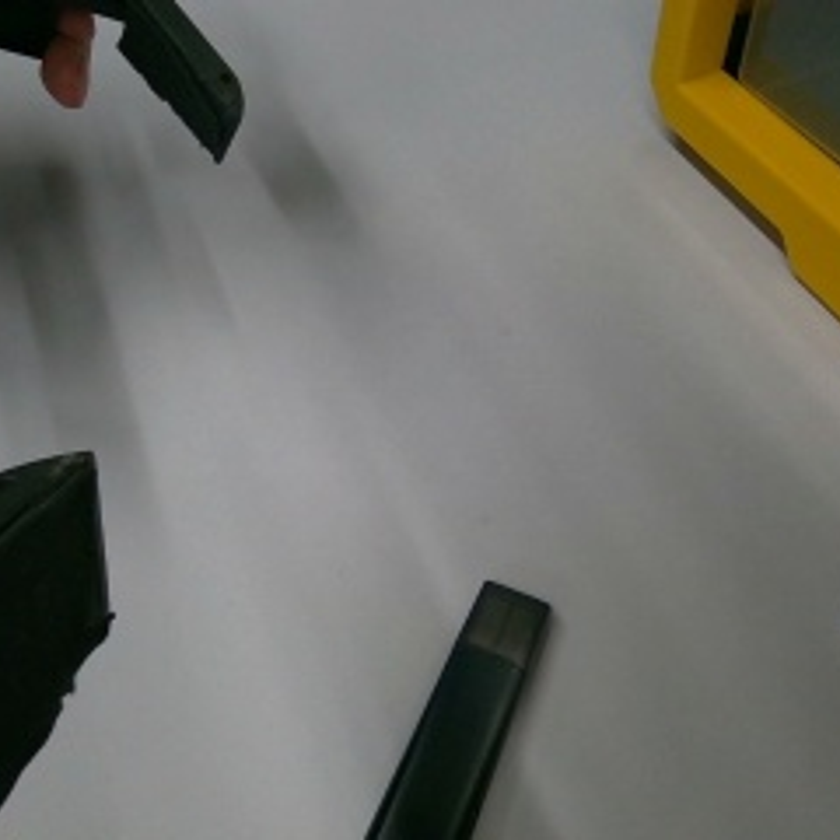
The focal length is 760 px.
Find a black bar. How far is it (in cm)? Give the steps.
Position in the image: (460, 715)
Opposite edges: (426, 707), (503, 741)
Apparent span = √((503 - 426)² + (741 - 707)²) = 84 px
True span ≈ 1.6 cm
Depth = focal length · true span / apparent span = 760 · 1.6 / 84 = 14.5 cm
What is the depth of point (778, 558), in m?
0.17
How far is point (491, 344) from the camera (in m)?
0.21
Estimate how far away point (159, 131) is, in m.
0.29
